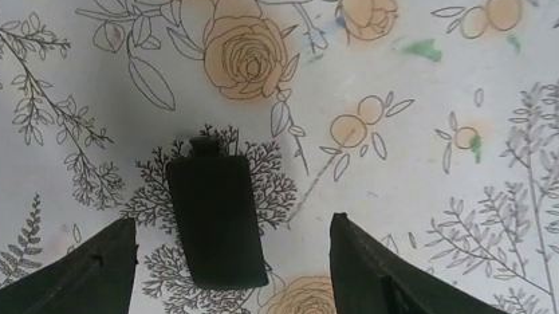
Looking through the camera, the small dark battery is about 17 cm away.
